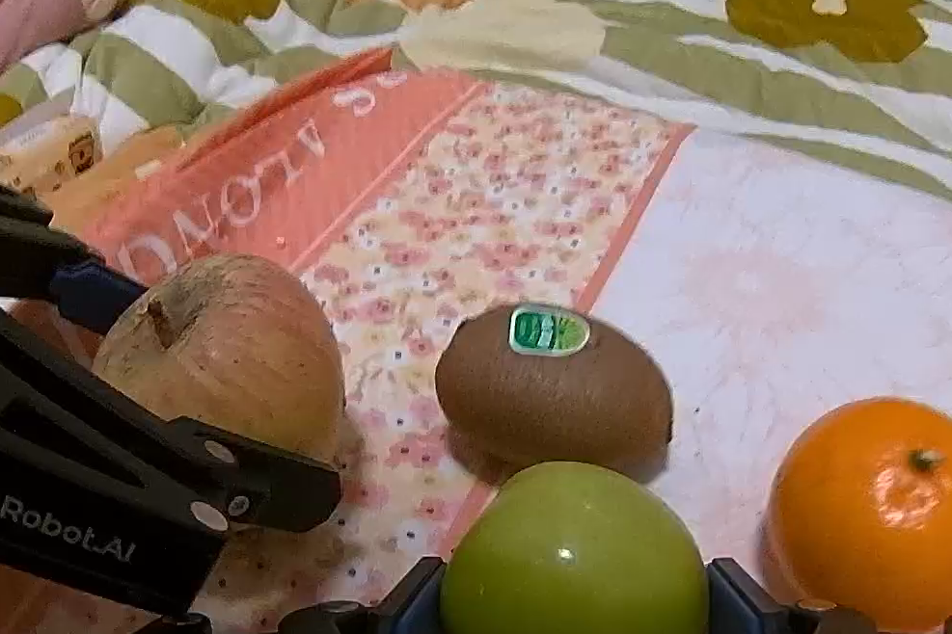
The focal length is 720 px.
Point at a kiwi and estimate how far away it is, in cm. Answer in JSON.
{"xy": [554, 396], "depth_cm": 18.1}
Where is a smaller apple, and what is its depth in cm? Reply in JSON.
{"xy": [573, 589], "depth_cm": 11.5}
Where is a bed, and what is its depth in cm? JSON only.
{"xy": [803, 274], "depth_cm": 25.7}
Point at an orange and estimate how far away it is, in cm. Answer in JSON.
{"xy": [888, 514], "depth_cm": 14.6}
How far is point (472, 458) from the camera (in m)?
0.208
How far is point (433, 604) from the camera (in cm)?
12.5
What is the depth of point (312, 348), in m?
0.162
